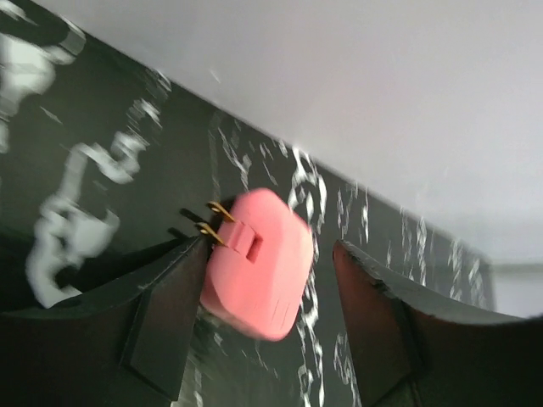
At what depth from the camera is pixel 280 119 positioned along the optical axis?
0.619 ft

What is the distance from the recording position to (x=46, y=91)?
0.377 feet

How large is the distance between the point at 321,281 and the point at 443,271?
0.266 meters

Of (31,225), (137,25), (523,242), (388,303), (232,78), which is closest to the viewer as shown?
(388,303)

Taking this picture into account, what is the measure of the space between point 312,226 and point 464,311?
5.83 inches

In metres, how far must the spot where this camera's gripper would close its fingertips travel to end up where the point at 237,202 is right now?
0.032

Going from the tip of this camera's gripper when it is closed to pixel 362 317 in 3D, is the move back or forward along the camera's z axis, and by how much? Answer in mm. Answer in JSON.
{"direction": "back", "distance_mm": 44}

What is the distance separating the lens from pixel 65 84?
0.120 meters

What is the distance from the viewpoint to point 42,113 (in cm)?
11.3

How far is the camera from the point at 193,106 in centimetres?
16.2

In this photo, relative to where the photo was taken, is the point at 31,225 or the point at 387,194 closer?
the point at 31,225

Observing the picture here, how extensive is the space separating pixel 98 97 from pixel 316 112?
0.347 ft

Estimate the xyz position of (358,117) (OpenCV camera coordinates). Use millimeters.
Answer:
(47, -49, 182)

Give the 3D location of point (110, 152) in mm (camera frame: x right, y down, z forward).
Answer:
(-63, -21, 129)

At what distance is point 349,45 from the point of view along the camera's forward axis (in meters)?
0.130

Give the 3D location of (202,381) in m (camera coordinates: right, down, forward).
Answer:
(-0.031, 0.076, 0.143)

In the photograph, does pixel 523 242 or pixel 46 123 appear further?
pixel 523 242

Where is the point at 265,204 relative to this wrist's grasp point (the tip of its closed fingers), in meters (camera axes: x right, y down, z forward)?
(-0.001, -0.020, 0.016)

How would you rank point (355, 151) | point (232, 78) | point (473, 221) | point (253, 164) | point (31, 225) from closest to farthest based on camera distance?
point (31, 225) → point (232, 78) → point (253, 164) → point (355, 151) → point (473, 221)

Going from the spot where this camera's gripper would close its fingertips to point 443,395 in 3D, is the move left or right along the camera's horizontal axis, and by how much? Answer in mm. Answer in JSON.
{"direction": "right", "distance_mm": 34}

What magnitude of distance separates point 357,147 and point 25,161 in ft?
0.584

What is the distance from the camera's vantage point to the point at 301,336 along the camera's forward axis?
196 millimetres

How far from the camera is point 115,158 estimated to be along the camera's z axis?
0.425ft

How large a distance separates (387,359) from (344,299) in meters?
0.049

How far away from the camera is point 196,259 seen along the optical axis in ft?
0.438

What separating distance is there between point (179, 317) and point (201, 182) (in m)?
0.068

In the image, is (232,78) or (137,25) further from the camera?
(232,78)
